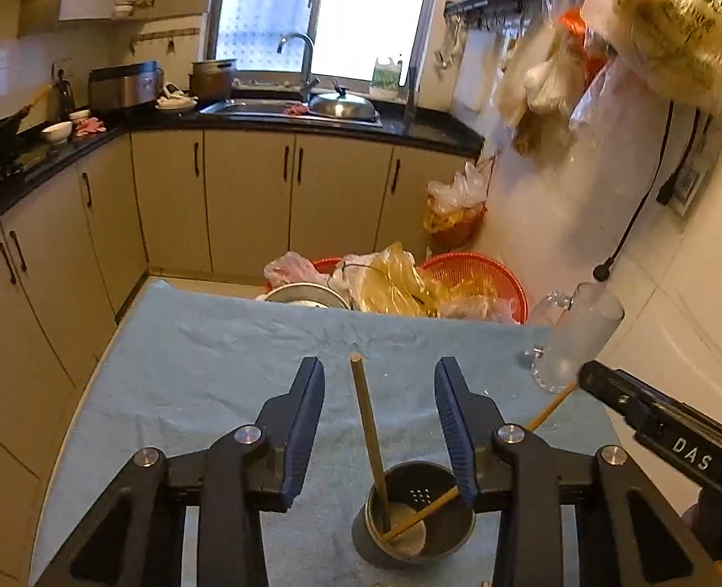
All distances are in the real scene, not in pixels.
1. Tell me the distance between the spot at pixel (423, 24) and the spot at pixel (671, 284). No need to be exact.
1.6 metres
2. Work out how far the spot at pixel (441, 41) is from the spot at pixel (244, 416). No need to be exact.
1.7 metres
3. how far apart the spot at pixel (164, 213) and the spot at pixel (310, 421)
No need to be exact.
1.5 metres
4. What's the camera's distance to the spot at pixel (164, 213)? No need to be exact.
1.3 metres
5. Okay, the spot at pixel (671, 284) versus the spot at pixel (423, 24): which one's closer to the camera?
The spot at pixel (671, 284)
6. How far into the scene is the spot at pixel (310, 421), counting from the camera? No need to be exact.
0.1 metres
